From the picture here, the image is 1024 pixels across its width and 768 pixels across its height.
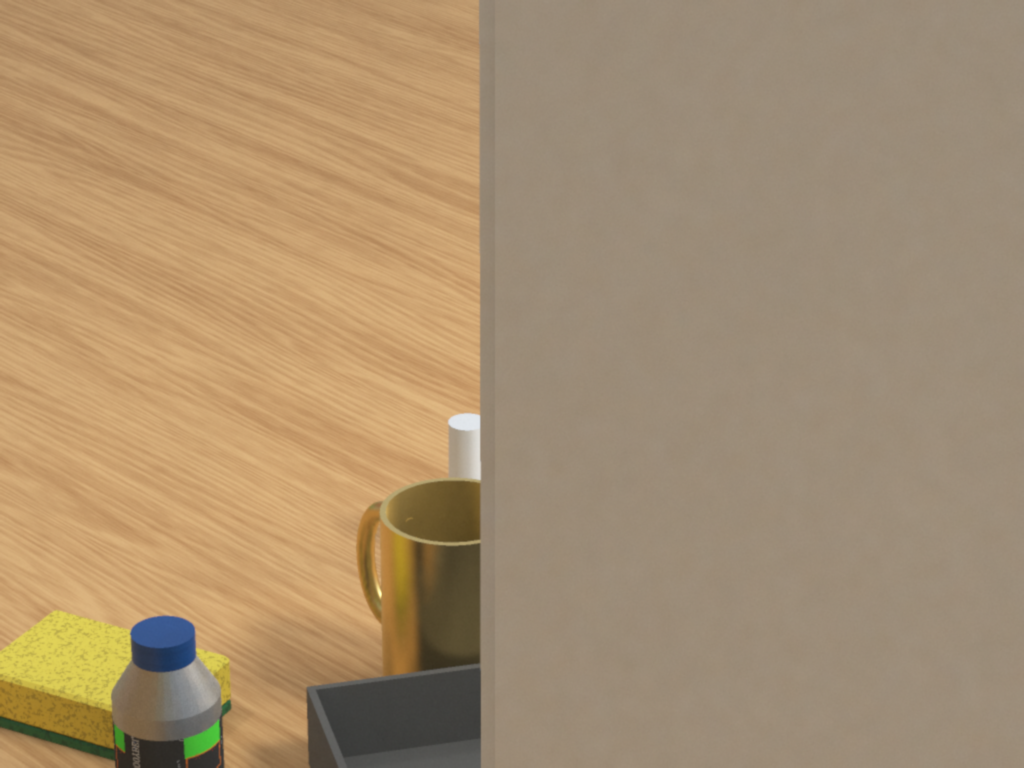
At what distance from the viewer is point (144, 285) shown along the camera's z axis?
203.3 cm

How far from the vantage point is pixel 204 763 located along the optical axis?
1405mm

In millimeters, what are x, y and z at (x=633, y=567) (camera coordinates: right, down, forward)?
(40, 61, 995)

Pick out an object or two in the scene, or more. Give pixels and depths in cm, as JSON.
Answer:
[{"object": "bottle", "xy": [166, 701], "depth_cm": 138.8}]

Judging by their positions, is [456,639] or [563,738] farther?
[456,639]

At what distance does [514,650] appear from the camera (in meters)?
1.021

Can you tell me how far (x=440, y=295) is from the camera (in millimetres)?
2019

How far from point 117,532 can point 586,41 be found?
2.782ft

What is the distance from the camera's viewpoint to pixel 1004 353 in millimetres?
927

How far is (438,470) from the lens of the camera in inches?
70.22

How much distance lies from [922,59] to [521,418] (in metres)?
0.183

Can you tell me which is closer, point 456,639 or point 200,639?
point 456,639

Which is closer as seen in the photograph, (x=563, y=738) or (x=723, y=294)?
(x=723, y=294)

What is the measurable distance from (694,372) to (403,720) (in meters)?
0.570

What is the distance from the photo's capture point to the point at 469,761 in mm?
1488

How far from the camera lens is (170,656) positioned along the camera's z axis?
1385 mm

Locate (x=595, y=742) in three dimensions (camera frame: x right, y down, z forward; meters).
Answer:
(0.028, 0.122, 1.027)

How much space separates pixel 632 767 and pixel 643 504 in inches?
3.98
